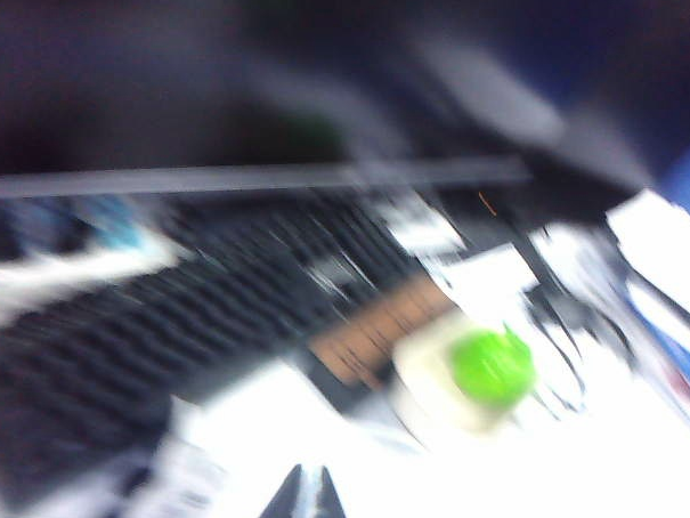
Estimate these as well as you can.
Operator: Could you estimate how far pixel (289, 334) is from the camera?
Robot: ~460 millimeters
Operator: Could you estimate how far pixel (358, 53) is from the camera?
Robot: ~391 millimeters
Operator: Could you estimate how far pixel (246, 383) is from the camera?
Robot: ~452 millimeters
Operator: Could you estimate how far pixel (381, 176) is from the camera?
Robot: ~525 millimeters
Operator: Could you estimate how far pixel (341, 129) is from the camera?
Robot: ~444 millimeters
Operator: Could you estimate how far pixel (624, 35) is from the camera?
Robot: ~570 millimeters
